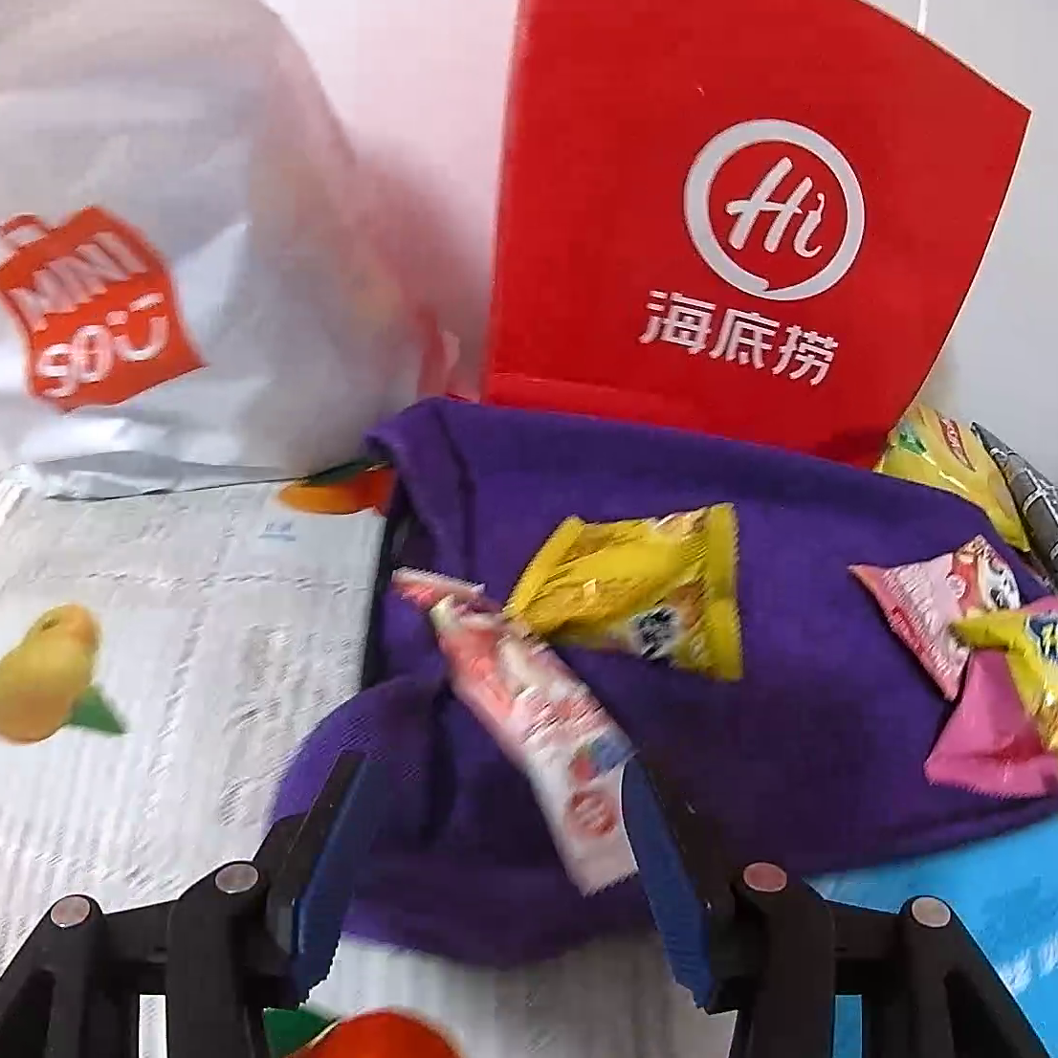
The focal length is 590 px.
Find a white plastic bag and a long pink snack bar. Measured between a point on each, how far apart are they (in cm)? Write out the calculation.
White plastic bag: pixel (124, 237), depth: about 14.1 cm
Long pink snack bar: pixel (539, 712), depth: about 15.8 cm
Gap in the image plane: about 21.1 cm
Depth gap = 15.8 - 14.1 = 1.7 cm
Straight-line distance = sqrt(gap in the image plane^2 + depth gap^2) = sqrt(21.1^2 + 1.7^2) = 21.2 cm
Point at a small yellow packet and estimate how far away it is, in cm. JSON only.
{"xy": [650, 586], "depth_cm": 17.9}
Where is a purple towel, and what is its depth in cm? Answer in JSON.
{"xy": [804, 760], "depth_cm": 19.2}
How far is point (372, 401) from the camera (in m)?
0.245
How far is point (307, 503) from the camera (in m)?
0.251
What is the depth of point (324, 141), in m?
0.168
